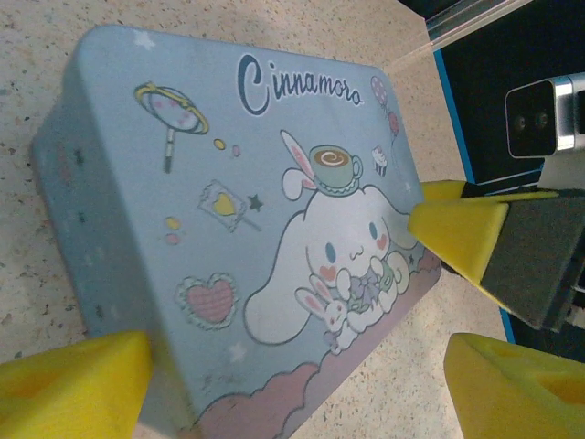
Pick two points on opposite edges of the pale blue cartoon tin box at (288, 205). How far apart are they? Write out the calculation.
Real span ≈ 18.2 cm
Endpoints: (68, 266), (415, 171)
Span in pixels = √((415 − 68)² + (266 − 171)²) = 360 px
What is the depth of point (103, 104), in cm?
8.8
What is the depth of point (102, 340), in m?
0.082
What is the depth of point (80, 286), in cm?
13.1
